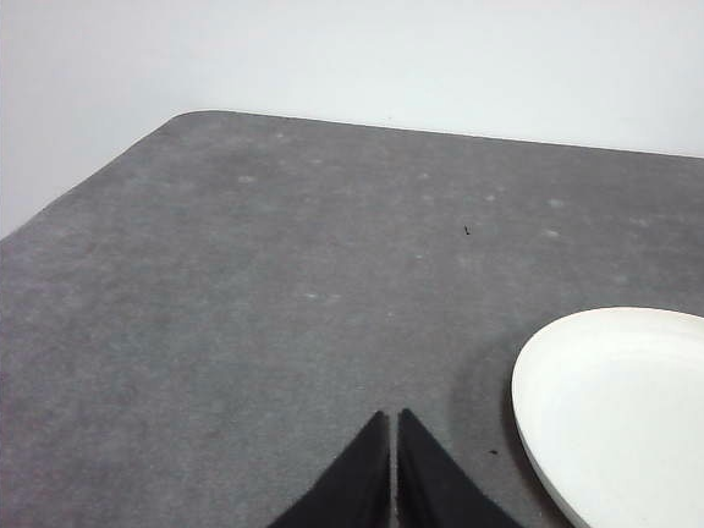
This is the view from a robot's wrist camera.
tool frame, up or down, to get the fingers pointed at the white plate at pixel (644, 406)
Down.

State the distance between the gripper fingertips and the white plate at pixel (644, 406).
Around 23.9 cm.

